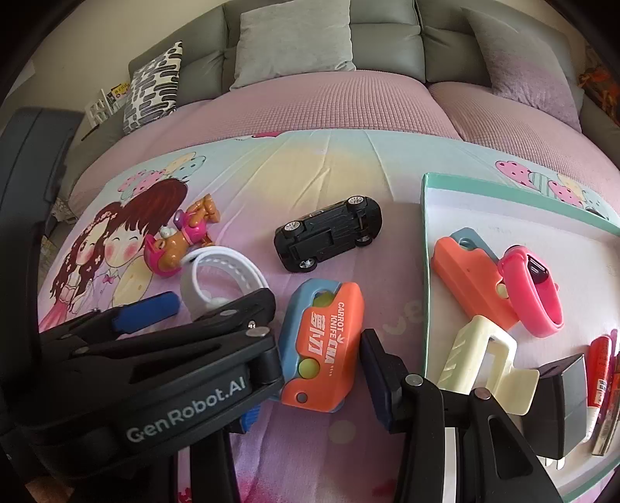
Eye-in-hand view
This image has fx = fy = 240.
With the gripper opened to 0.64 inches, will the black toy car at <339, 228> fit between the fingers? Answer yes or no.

no

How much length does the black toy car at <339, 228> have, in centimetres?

Probably 7.5 centimetres.

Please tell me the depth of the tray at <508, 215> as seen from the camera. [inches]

The tray at <508, 215> sits about 5.8 inches away.

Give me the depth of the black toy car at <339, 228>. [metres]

Maybe 0.151 metres.

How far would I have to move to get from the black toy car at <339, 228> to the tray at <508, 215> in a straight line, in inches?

approx 5.8 inches

